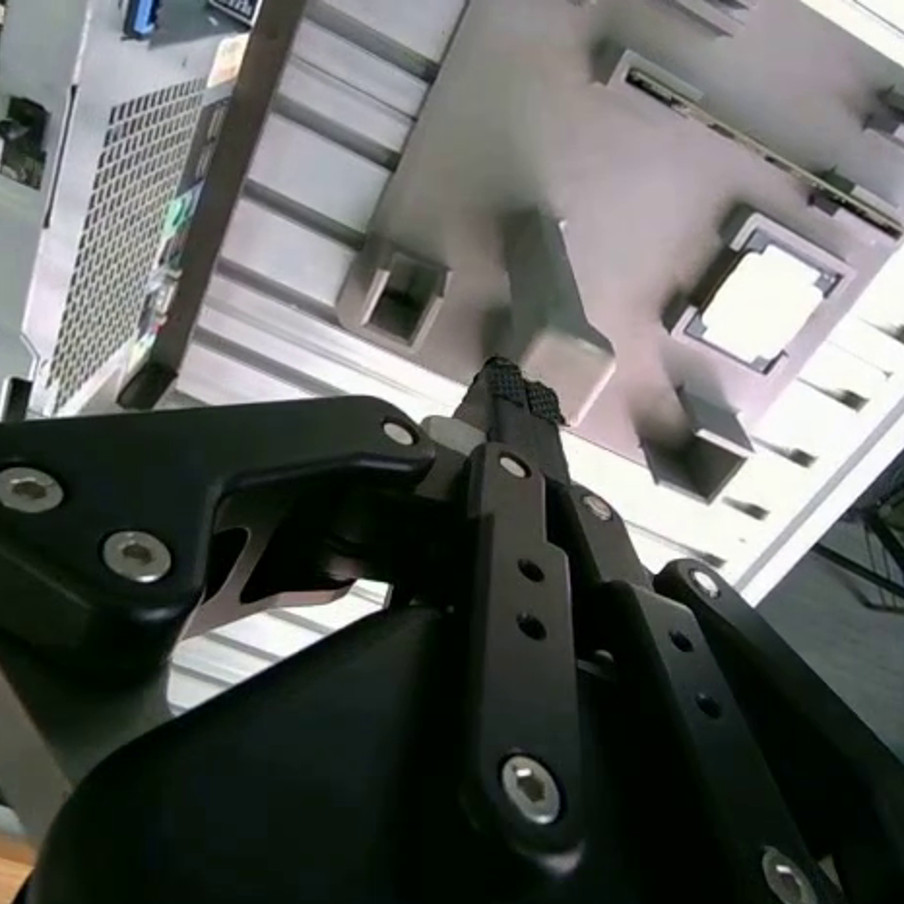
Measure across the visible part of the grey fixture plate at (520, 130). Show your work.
True span: about 21.6 cm
Edge pixels: (427, 101), (859, 294)
Span in the image = sqrt((859 - 427)^2 + (294 - 101)^2) = 473 px
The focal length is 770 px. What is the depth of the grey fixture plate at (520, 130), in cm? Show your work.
Depth = focal length * true span / span in the image = 770 * 21.6 / 473 = 35.2 cm
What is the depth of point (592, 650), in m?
0.101
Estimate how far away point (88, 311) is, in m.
0.253
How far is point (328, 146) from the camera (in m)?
0.336
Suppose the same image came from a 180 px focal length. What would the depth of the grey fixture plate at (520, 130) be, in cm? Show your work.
Depth = focal length * true span / span in the image = 180 * 21.6 / 473 = 8.2 cm
